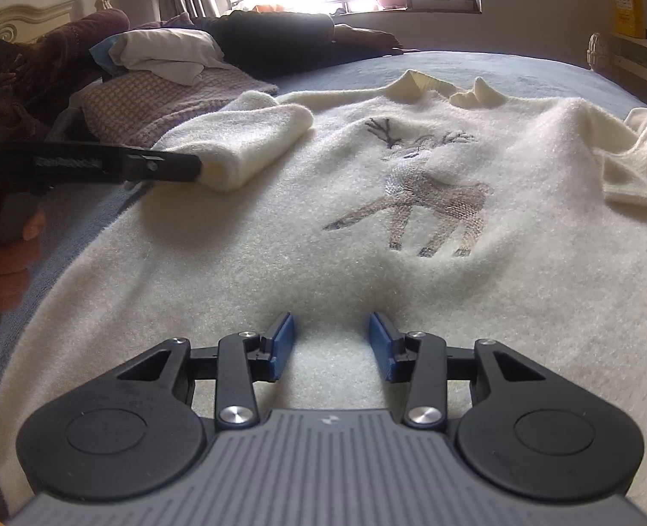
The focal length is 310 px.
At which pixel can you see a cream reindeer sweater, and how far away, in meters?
(367, 249), 0.188 meters

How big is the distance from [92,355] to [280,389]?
14.1cm

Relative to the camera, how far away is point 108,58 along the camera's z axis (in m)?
0.412

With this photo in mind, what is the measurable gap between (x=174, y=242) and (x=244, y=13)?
706mm

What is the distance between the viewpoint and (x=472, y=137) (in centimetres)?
26.7

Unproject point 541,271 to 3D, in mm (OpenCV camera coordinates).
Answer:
(121, 7, 147)

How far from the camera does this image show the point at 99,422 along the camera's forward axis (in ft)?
0.150

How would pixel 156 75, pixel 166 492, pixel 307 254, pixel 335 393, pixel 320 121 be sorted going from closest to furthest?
pixel 166 492 < pixel 335 393 < pixel 307 254 < pixel 320 121 < pixel 156 75

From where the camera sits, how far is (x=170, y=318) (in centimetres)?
17.9

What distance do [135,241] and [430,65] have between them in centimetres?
66.3

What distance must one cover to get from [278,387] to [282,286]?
0.062 m

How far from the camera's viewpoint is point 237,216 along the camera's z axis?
23.9cm

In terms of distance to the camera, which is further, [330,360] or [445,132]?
[445,132]

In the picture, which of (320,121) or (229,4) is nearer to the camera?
(320,121)

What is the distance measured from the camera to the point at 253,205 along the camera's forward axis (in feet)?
0.805

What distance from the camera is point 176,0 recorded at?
117.6 cm

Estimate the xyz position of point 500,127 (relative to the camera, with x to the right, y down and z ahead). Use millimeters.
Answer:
(184, -139, 273)

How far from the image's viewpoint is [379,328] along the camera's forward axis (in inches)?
4.76
